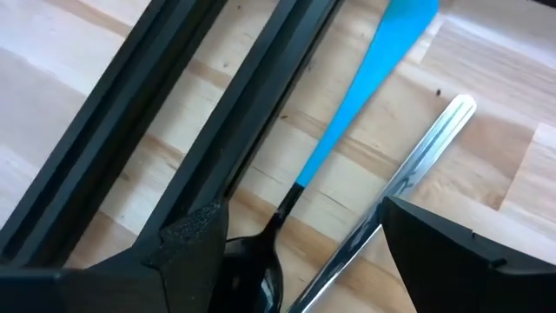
If the blue-handled spoon at (248, 292) were pushed toward the left edge of the photo, would it get horizontally farther from the thin light blue utensil handle at (408, 16)?
Yes.
If you spun the picture half a turn, which of the blue-handled spoon at (248, 292) or the thin light blue utensil handle at (408, 16) would sit higher in the frame?
The blue-handled spoon.
Suppose this picture is shown in an ordinary, unmirrored preview. Does the thin light blue utensil handle at (408, 16) appear on the right or left side of the blue-handled spoon at (248, 292)?
Right.
Sweeping a ruler's edge top-to-bottom across the picture, which object does it meet first, the thin light blue utensil handle at (408, 16) or the blue-handled spoon at (248, 292)?
The thin light blue utensil handle.
